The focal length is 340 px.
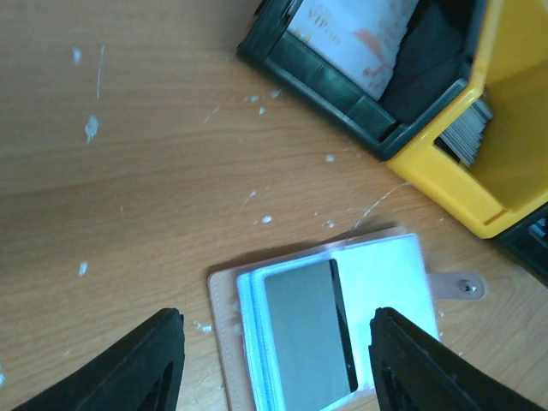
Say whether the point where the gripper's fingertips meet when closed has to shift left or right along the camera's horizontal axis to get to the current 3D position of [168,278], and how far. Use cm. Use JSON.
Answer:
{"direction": "left", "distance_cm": 5.6}

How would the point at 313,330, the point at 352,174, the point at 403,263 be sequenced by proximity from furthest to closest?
the point at 352,174 > the point at 403,263 > the point at 313,330

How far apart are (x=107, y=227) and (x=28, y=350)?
0.206 ft

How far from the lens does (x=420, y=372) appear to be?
6.6cm

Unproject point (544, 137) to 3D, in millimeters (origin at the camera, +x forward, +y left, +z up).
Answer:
(256, -211, 53)

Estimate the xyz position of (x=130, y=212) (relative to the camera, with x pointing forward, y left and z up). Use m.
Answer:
(0.174, 0.073, -0.003)

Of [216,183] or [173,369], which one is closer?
[173,369]

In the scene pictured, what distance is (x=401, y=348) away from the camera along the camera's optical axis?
0.075 m

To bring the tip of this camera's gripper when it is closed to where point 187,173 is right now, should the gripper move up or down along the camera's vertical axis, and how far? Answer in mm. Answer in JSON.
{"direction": "up", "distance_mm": 54}

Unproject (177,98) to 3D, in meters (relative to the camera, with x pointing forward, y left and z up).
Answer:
(0.194, 0.054, 0.063)

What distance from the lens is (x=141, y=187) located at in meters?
0.178

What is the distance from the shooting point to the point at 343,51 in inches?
9.17

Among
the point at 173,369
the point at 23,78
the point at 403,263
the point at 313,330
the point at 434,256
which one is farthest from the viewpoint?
the point at 434,256

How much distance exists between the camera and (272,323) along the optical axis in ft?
0.615

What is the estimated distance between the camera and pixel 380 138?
21.5cm

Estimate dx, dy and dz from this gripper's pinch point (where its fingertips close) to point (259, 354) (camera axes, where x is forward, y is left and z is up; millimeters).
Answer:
(89, 8, -47)

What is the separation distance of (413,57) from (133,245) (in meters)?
0.227

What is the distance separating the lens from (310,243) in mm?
224

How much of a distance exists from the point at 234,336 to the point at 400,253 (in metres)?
0.122

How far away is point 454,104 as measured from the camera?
197mm

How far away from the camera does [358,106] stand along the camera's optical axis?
202 mm

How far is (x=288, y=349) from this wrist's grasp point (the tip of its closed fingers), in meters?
0.106

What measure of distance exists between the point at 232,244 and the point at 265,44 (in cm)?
11.3

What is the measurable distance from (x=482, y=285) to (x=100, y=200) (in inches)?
9.98

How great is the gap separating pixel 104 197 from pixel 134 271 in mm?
41

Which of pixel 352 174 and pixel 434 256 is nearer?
pixel 352 174

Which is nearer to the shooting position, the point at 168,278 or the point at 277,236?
the point at 168,278
